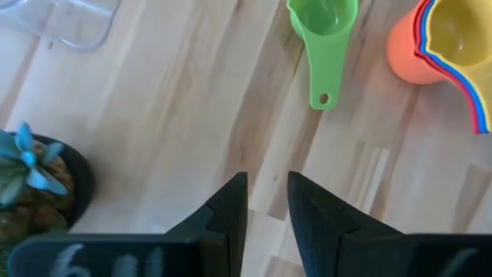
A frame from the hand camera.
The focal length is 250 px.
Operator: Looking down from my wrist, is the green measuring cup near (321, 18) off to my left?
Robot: no
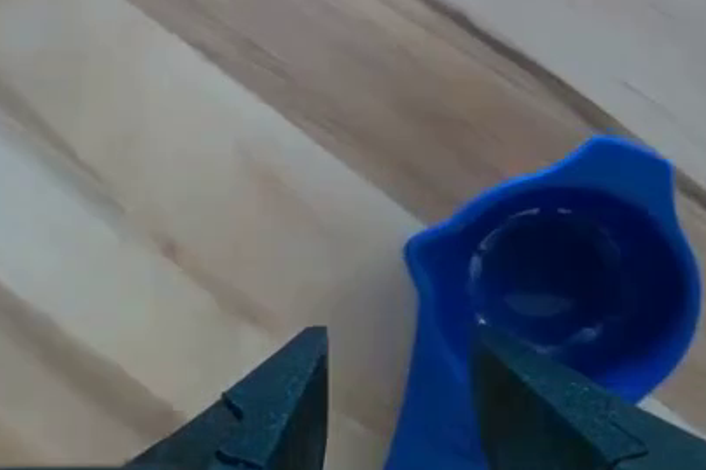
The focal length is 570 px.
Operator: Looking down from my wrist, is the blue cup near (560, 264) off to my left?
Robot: no
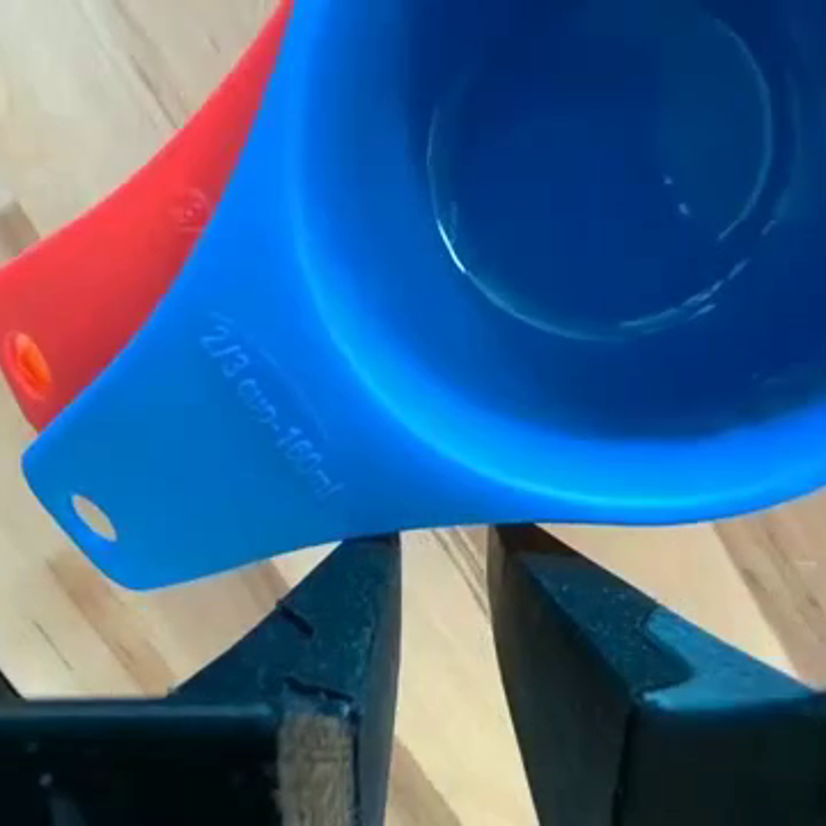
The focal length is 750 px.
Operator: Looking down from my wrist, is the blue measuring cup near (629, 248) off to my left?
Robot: no
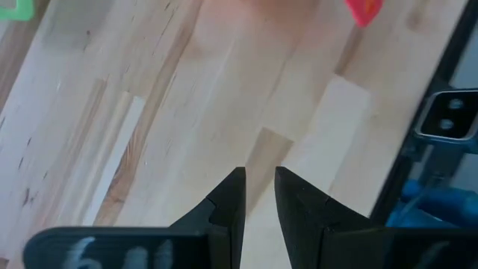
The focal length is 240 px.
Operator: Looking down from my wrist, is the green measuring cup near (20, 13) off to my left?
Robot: yes
